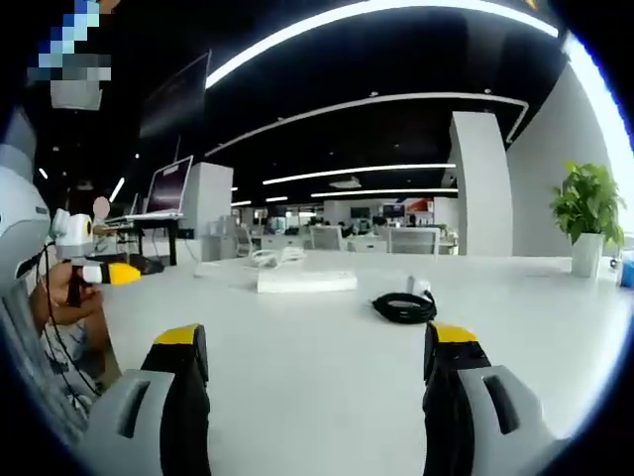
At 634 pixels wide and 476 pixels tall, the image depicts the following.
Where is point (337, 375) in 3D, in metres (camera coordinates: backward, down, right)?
(-0.159, 0.125, 0.019)

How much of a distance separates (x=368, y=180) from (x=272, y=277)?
16.654 ft

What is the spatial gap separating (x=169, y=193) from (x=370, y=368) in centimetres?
91.7

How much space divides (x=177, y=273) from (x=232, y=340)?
0.458 meters

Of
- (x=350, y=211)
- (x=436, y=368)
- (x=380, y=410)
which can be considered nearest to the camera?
(x=436, y=368)

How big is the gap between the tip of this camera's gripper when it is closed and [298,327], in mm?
151

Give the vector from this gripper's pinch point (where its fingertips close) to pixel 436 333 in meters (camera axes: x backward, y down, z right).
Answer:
(0.040, -0.005, 0.051)

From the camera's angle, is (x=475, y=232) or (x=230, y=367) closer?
(x=230, y=367)

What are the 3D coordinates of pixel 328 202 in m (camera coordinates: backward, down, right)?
(-4.926, -0.814, 0.281)

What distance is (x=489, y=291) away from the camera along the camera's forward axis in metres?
0.337

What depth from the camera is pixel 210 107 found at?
8.129 feet

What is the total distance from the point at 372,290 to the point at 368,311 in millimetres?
120

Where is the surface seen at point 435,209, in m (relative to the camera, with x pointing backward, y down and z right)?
(-4.612, -0.685, 2.970)

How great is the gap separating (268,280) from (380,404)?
0.350m

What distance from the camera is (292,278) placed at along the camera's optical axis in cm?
43.0

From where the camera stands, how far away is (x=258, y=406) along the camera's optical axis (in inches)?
4.50

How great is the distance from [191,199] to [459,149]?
5205 millimetres

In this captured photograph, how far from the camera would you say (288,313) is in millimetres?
306

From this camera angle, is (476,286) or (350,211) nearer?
(476,286)

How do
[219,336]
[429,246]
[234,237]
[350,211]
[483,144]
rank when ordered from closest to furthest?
[219,336]
[429,246]
[483,144]
[234,237]
[350,211]

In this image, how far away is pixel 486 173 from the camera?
6.892 feet

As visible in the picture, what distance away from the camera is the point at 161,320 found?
22.6 centimetres

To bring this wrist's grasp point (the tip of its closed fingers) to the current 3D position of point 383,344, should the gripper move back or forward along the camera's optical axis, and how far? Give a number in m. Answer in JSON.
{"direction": "forward", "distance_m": 0.081}

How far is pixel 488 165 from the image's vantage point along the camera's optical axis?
2.064m

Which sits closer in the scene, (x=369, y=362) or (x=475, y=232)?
(x=369, y=362)

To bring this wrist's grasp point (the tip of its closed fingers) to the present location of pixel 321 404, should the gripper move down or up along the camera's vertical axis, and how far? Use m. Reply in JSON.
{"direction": "down", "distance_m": 0.071}

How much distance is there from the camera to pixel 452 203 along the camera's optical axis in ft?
14.572
